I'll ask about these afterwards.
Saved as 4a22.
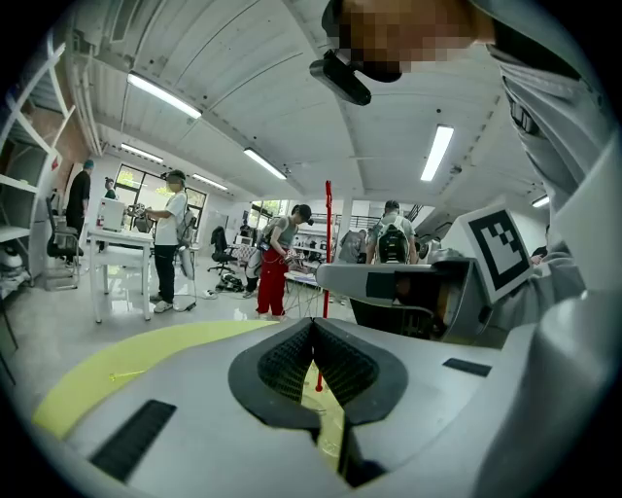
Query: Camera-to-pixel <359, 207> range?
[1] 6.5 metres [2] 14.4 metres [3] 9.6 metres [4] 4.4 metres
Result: 4
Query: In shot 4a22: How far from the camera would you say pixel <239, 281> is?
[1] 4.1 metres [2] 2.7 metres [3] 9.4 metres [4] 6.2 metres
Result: 2
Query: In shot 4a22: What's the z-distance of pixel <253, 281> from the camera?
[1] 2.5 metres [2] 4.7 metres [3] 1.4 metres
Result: 1
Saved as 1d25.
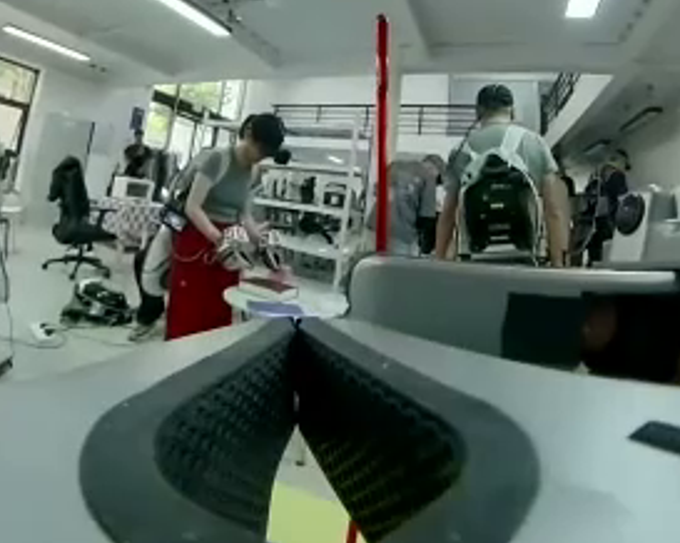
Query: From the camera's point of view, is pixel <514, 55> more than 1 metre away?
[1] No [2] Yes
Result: 2
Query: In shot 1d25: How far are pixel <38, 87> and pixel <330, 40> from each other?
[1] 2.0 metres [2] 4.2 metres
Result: 2
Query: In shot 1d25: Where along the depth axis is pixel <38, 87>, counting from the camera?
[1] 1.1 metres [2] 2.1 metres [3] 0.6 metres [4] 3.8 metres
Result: 4
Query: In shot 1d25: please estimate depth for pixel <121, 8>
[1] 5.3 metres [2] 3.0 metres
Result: 2
